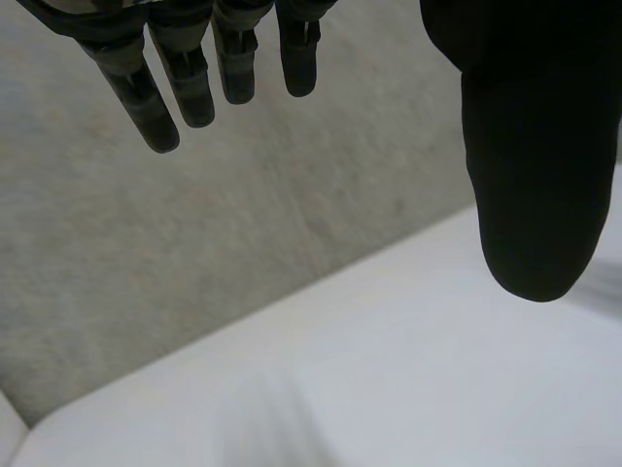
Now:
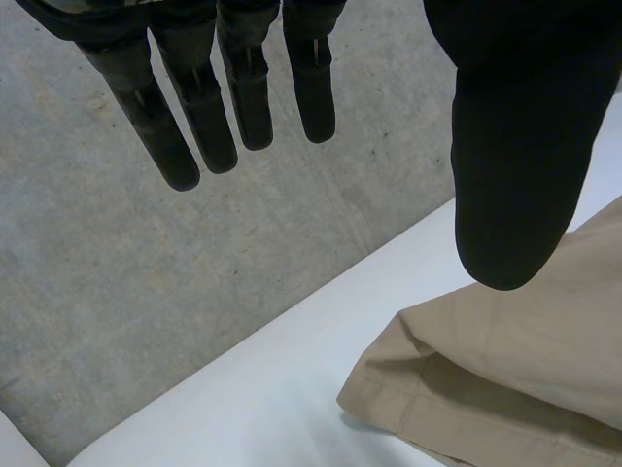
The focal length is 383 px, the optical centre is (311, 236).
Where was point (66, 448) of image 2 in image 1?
[39, 408]
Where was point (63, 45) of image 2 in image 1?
[75, 68]
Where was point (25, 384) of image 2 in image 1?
[10, 353]
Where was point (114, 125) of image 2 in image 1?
[112, 143]
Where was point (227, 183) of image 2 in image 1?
[206, 203]
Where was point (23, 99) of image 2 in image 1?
[35, 112]
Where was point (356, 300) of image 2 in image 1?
[301, 321]
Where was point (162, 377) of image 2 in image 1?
[128, 361]
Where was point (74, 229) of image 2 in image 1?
[67, 228]
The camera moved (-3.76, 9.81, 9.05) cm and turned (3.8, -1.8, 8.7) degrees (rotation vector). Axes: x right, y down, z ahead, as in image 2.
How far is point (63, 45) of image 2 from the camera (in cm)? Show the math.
Match in image 1: (75, 68)
Lens distortion: small
Corrected for the turn = (75, 68) rotated by (-3.8, 1.8, -8.7) degrees = (77, 135)
Shift in y = 135 - 45 = 90 px
Pixels from centre = 135 - 236 = -101 px
Depth = (focal length * move down - pixels from centre * move ahead) / shift = (383 * 9.81 - (-101) * 9.05) / 90 = (3757.23 - (-914.05)) / 90 = 4671.28 / 90 = 51.9 cm
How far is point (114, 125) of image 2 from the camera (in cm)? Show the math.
Match in image 1: (112, 143)
Lens distortion: small
Corrected for the turn = (112, 143) rotated by (-3.8, 1.8, -8.7) degrees = (120, 200)
Shift in y = 200 - 125 = 75 px
Pixels from centre = 200 - 236 = -36 px
Depth = (focal length * move down - pixels from centre * move ahead) / shift = (383 * 9.81 - (-36) * 9.05) / 75 = (3757.23 - (-325.8)) / 75 = 4083.03 / 75 = 54.4 cm
